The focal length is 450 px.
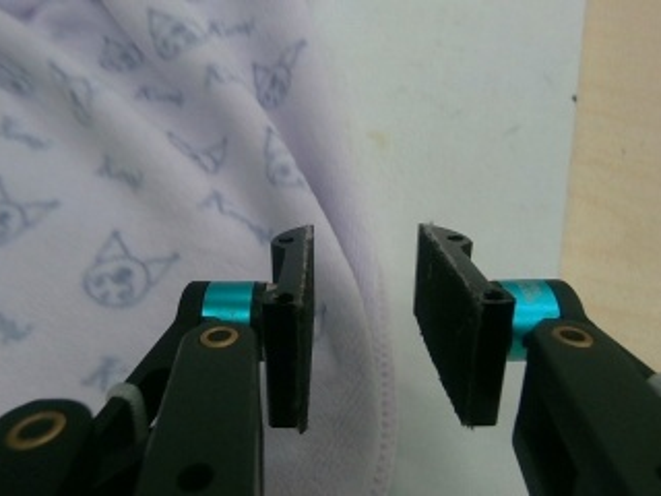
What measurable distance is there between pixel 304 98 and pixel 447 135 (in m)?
0.060

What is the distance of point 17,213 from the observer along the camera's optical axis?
0.146 meters

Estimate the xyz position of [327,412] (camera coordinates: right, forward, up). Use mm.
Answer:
(-1, 96, -35)

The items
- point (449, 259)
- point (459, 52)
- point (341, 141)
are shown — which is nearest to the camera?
point (449, 259)

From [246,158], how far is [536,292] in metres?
0.096

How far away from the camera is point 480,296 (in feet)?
0.246

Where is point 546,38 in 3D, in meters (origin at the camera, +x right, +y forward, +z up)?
(0.105, 0.221, 0.102)

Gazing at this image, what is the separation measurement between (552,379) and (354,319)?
50 mm

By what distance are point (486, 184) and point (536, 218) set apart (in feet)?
0.068

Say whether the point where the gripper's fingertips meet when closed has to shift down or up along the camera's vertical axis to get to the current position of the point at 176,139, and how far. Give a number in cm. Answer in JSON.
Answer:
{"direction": "up", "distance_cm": 4.7}

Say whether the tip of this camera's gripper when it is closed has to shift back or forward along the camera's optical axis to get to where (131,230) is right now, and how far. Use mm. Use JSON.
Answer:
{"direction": "forward", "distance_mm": 24}

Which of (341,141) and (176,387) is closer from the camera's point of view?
(176,387)

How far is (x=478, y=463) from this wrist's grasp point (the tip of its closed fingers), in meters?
0.056

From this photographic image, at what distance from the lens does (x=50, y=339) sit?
0.387 feet

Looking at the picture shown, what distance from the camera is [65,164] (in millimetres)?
158

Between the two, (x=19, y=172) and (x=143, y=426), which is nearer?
(x=143, y=426)

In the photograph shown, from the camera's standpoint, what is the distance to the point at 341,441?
9.3 cm

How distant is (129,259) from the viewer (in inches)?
5.12

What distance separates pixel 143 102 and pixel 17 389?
10.6 cm

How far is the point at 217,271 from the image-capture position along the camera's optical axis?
0.125m

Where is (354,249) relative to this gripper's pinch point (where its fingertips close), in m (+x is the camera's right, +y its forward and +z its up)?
(0.000, 0.011, 0.008)

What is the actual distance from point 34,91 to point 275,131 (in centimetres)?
10.1

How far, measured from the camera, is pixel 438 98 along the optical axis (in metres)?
0.193

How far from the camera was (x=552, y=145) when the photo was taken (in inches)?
7.04

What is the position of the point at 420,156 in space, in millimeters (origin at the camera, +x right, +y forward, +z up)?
(34, 173, 35)

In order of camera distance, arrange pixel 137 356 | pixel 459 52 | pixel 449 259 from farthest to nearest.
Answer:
pixel 459 52 > pixel 137 356 > pixel 449 259
